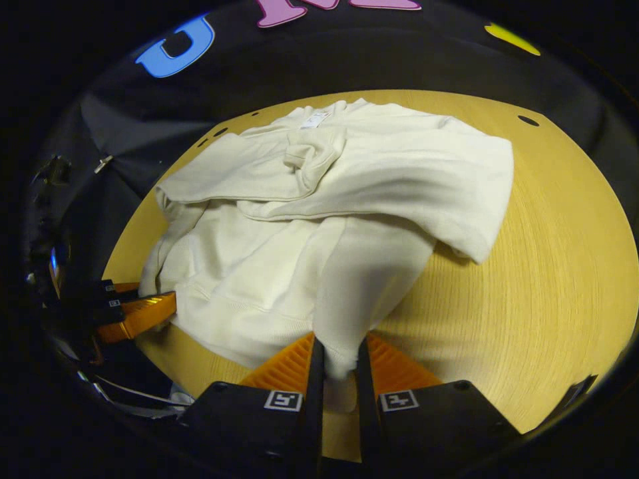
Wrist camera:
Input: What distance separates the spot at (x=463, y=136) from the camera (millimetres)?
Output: 201
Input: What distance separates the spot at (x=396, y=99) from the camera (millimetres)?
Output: 356
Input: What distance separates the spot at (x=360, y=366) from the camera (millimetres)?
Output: 89
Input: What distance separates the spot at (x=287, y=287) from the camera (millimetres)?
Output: 161
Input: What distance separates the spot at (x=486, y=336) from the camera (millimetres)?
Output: 100
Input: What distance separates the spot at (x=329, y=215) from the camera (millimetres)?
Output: 180
